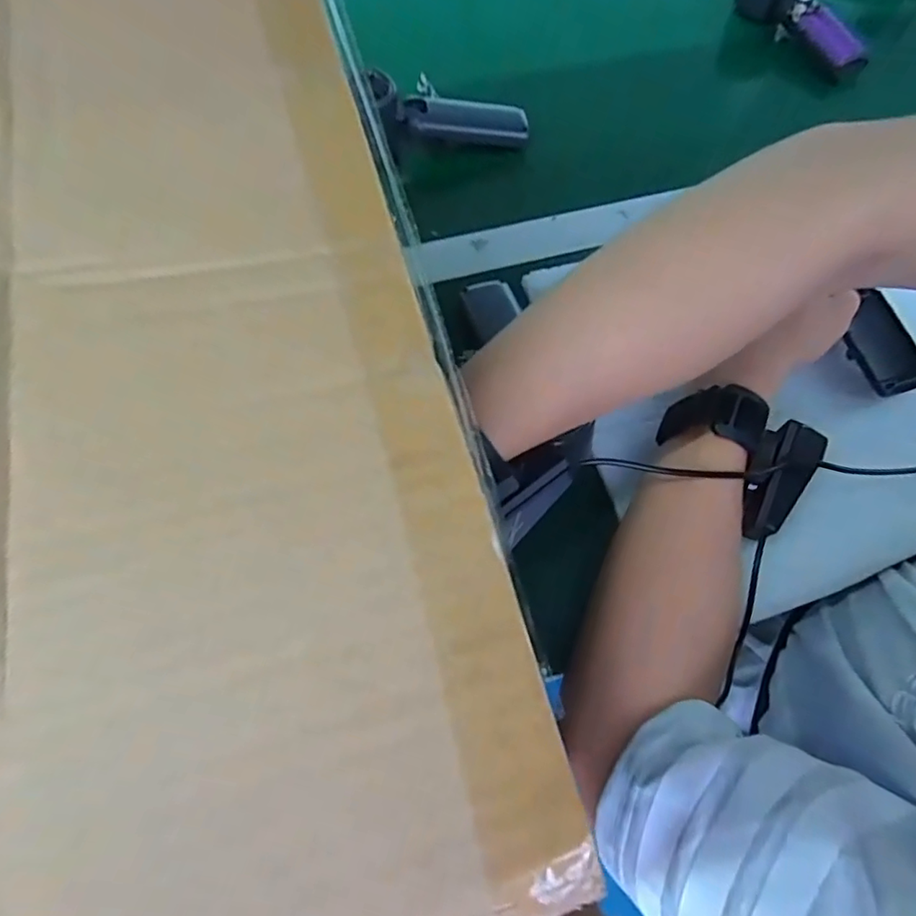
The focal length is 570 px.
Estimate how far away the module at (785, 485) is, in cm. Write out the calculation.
Edges: (811, 428), (742, 535)
Actual size: about 7.4 cm
Size in the image = sqrt((811 - 742)^2 + (535 - 428)^2) = 127 px
Distance = focal length * actual size / size in the image = 570 * 7.4 / 127 = 33.2 cm
